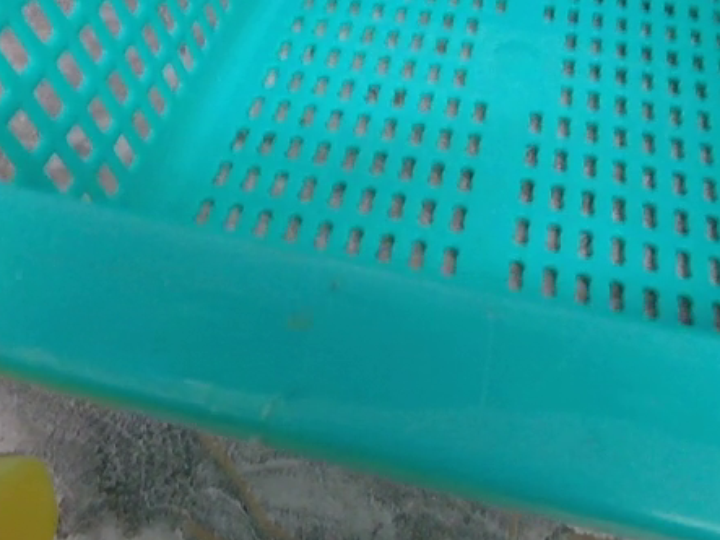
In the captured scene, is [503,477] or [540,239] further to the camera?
[540,239]

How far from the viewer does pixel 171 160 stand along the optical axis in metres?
0.19

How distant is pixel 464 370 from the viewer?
0.06 metres

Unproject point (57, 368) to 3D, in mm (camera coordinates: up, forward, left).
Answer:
(-10, 63, 30)

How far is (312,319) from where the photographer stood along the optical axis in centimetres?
6.6

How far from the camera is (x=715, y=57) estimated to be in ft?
0.74

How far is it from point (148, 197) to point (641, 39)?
0.18 meters

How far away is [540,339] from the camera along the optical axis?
0.07 meters

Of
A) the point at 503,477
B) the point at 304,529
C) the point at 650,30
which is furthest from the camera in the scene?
the point at 650,30

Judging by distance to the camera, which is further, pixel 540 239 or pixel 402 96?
pixel 402 96

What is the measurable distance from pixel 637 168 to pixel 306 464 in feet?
0.44

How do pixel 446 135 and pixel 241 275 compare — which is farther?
pixel 446 135

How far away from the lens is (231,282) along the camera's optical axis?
0.224 feet

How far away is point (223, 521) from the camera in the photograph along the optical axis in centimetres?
14.1

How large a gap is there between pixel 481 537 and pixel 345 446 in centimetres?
9.4

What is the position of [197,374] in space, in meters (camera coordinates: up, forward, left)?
(-0.010, 0.063, 0.016)

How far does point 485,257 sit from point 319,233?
48 mm

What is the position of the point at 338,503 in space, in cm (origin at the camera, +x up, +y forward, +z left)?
(-5.2, 14.3, 0.5)

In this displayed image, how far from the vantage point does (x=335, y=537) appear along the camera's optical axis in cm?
13.9

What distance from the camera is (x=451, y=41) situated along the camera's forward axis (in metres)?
0.23

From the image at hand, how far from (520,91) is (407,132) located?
44 millimetres

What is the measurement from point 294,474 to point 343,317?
0.300 feet

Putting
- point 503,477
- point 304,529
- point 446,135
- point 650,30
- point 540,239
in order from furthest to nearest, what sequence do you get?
point 650,30 > point 446,135 > point 540,239 > point 304,529 > point 503,477
